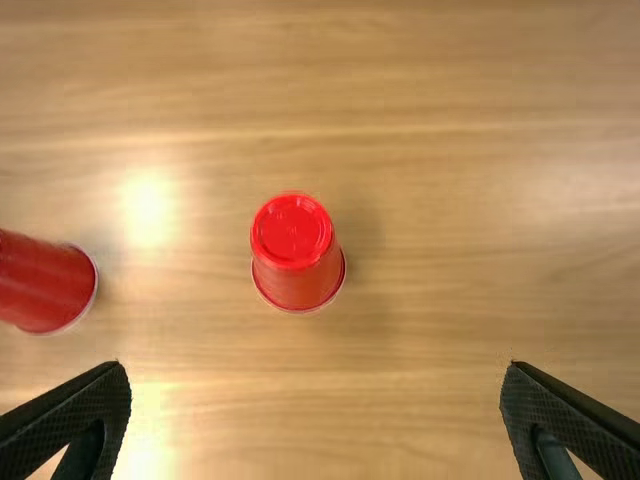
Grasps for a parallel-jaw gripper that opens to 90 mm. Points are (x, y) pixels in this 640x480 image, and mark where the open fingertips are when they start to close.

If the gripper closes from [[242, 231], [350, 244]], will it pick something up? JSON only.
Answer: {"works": true}

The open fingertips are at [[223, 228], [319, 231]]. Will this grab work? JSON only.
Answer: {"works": false, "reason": "finger_hits_object"}

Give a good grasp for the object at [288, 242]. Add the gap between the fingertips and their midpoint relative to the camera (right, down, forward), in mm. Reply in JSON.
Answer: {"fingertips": [[244, 261], [346, 245]], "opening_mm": 84, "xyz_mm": [-14, 10, 317]}

